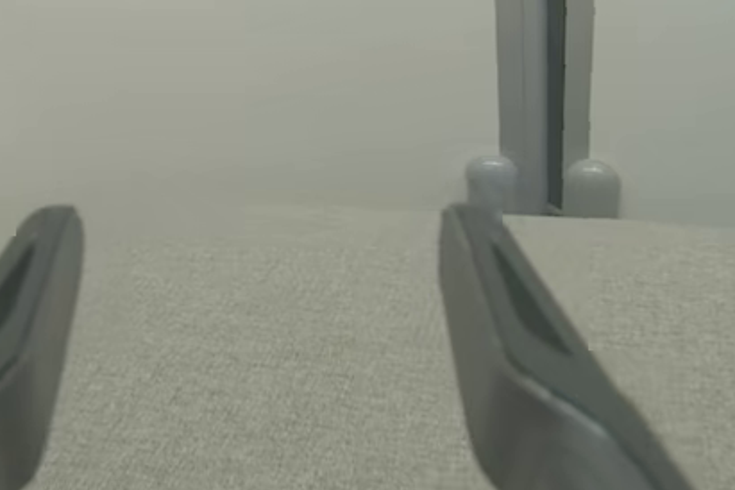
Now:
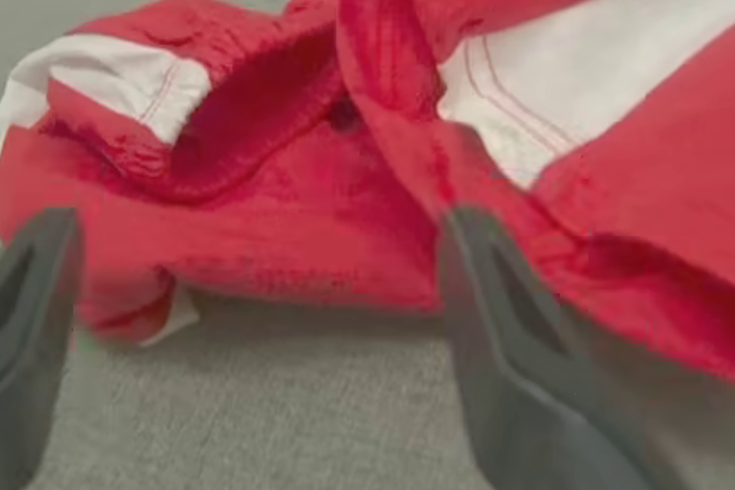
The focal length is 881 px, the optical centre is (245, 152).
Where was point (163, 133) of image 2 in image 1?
out of view
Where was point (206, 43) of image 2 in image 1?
out of view
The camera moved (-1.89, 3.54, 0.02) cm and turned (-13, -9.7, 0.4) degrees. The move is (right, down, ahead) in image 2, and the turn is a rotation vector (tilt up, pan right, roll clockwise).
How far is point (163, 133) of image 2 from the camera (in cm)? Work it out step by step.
In image 1: out of view, so can't triangulate
Depth ≈ 22.3 cm
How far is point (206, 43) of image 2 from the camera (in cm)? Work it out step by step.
In image 1: out of view, so can't triangulate
Depth ≈ 24.2 cm
